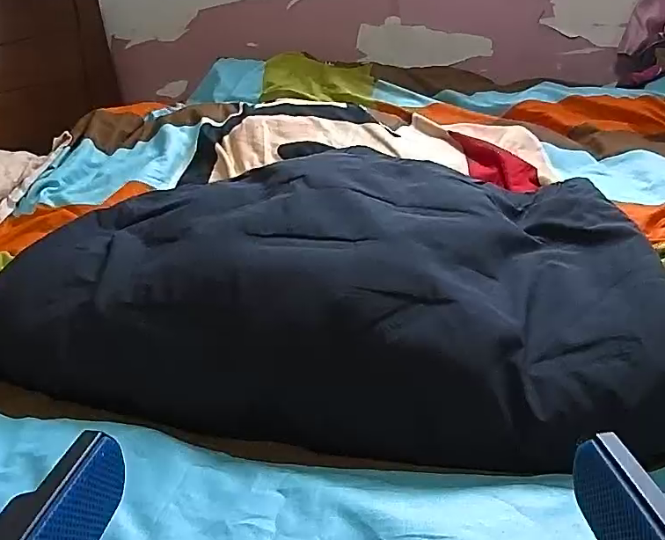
Which is nearer to us in this shot, the dark folded garment at <349, 313> or the spot at <503, 237>?
The dark folded garment at <349, 313>.
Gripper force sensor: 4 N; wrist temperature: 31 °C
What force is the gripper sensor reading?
4 N
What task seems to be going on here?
Handling or folding a dark cloth
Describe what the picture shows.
A dark navy piece of cloth lies on a bed with a colourful cover, with two blue gripper fingers in the foreground and a wall with peeling paint behind.
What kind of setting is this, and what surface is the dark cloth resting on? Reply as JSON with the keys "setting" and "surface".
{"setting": "bedroom", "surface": "bed with a multicoloured cover"}
